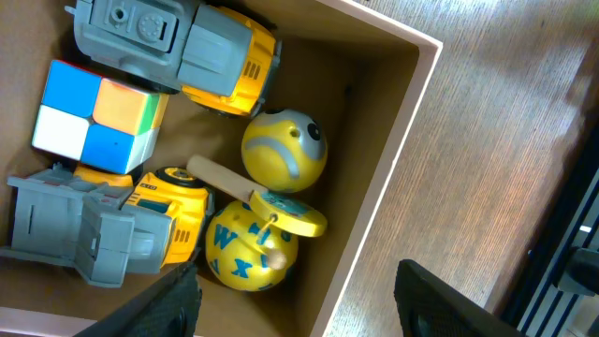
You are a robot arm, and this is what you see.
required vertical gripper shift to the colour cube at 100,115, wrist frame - 26 millimeters up.
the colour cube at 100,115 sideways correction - 110 millimeters left.
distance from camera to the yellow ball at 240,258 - 187 millimeters.
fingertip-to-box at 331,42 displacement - 20 millimeters right, 60 millimeters up, 134 millimeters forward.
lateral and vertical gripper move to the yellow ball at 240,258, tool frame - 37 millimeters left, 60 millimeters down.
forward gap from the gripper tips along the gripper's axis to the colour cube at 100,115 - 91 millimeters.
